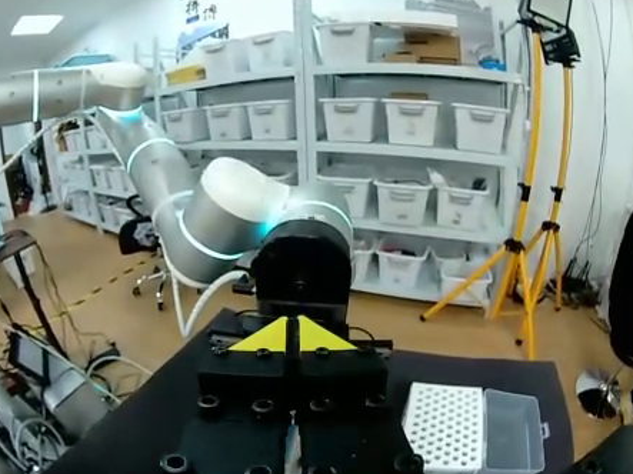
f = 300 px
What's the camera depth reading for pixel x=520, y=129? Give it in feet. A rough figure will do. 4 feet
Distance of pixel x=103, y=393 from camera < 7 feet? yes
Which is further off, pixel x=289, y=204 or pixel x=510, y=42? pixel x=510, y=42
Which is the far one, pixel x=90, y=129 or pixel x=130, y=354? pixel x=90, y=129
Estimate the distance between the camera and pixel x=492, y=276. Give it in feet. A rough figure will do. 5 feet
Measure pixel x=90, y=129 to pixel x=510, y=42, straight line. Give it in feet. A rough figure will do. 12 feet
Report the point-to-point distance between pixel x=492, y=276 and pixel x=130, y=354. Give it in feet. A rough figure will do. 7 feet
